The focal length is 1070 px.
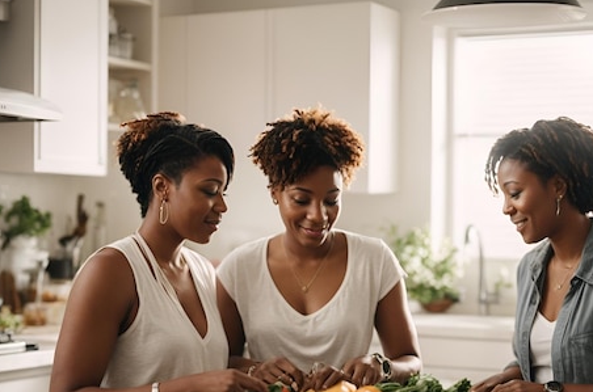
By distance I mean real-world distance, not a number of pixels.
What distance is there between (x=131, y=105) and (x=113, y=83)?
144 mm

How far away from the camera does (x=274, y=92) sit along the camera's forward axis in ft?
16.4

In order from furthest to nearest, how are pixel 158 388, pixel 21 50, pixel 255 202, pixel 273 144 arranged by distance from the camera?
pixel 255 202 → pixel 21 50 → pixel 273 144 → pixel 158 388

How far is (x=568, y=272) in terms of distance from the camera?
2.58 meters

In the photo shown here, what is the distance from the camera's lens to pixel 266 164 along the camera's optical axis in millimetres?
2755

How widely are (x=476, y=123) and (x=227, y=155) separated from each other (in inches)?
112

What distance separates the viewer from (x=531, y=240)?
2.58m

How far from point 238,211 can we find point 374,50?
1.02 metres

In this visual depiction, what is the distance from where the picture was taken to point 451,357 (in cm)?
443

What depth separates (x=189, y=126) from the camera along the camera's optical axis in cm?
258

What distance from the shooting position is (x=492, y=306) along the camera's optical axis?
4978 millimetres

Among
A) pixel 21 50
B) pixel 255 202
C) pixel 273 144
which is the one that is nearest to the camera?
pixel 273 144

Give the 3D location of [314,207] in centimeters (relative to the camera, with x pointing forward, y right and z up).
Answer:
(271, 5, -3)

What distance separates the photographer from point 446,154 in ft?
17.1

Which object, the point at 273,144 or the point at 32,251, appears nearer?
the point at 273,144

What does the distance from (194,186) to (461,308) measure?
280 centimetres

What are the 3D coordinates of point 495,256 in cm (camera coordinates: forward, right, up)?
(510, 96, -29)

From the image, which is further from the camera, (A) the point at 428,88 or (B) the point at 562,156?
(A) the point at 428,88

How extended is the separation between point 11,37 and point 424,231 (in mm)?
2041

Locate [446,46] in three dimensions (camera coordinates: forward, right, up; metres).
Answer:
(5.19, 0.73, 0.73)

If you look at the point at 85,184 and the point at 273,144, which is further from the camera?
the point at 85,184

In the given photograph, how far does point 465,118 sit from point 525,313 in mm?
2693

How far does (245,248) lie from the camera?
2842 millimetres
